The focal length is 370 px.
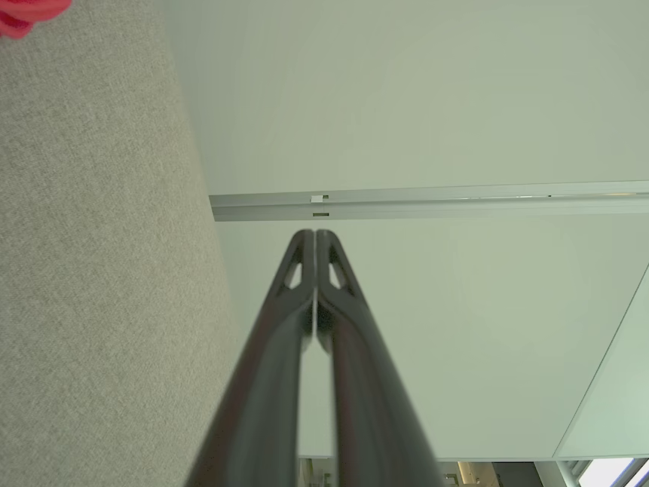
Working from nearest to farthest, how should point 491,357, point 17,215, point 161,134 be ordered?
point 17,215, point 161,134, point 491,357

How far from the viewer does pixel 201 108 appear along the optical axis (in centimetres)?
65.4

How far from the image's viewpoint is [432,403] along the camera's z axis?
3.694ft

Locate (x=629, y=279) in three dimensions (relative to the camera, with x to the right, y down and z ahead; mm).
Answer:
(671, 78, 845)

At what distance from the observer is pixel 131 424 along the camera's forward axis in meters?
0.248

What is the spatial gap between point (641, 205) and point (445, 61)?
0.485 metres

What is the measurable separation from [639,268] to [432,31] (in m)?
0.689

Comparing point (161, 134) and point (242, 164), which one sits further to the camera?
point (242, 164)

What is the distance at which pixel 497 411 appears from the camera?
1.128 m

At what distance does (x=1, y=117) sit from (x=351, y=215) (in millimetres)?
672

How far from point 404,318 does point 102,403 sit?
803mm

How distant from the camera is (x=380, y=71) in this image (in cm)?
61.8

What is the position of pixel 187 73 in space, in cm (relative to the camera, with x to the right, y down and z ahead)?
(-24.2, -30.1, 61.6)

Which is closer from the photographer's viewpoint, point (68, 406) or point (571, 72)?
point (68, 406)

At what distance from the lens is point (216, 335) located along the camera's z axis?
0.427m

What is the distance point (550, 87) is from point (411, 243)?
0.379 metres

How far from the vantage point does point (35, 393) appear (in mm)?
167

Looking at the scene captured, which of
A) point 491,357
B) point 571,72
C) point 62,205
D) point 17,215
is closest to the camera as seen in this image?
point 17,215

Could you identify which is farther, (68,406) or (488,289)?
(488,289)

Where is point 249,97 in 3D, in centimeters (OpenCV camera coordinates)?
(-13.6, -26.4, 64.3)

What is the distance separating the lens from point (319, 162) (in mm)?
713

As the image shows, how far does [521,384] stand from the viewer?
1.056 meters

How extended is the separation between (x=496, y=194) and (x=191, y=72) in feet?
2.038
